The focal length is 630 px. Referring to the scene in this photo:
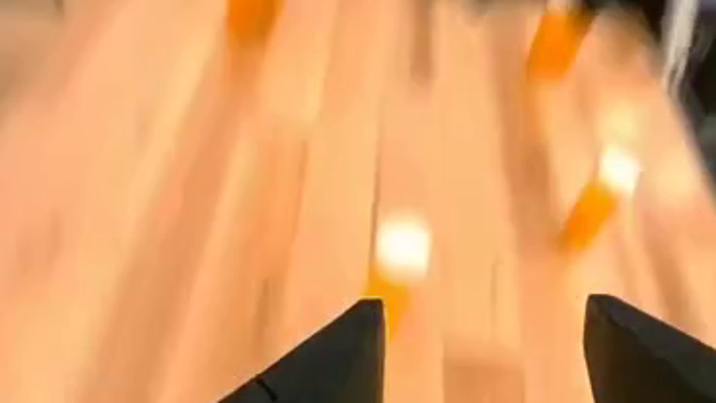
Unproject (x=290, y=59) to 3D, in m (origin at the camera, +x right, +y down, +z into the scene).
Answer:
(-0.049, -0.107, 0.486)

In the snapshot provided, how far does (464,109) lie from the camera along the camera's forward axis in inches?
19.24

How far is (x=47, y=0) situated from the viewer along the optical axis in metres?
0.473

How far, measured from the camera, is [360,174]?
0.417m

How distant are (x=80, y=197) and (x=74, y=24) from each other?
163mm

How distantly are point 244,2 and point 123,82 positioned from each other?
0.377 feet

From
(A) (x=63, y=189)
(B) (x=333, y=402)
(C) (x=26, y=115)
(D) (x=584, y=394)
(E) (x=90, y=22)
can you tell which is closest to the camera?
(B) (x=333, y=402)

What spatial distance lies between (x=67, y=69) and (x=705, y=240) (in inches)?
18.04

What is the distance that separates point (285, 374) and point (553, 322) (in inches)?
12.52

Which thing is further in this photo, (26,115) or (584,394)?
(26,115)

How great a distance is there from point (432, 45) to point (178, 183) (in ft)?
0.870

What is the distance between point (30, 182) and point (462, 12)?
1.309 feet

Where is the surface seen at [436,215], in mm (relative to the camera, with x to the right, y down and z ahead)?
(52, 9, 406)

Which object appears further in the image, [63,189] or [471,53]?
[471,53]

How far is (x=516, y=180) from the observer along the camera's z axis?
17.49 inches

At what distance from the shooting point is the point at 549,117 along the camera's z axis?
507mm

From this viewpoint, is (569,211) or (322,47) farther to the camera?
(322,47)

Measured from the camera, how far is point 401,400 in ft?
1.024

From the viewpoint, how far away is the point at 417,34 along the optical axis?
0.550 m

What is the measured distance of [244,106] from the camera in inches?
17.31

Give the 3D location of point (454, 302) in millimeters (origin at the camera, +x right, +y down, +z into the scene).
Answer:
(56, 58, 360)

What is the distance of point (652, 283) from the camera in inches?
15.79

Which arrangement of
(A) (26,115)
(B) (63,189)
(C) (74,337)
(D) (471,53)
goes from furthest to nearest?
(D) (471,53) → (A) (26,115) → (B) (63,189) → (C) (74,337)
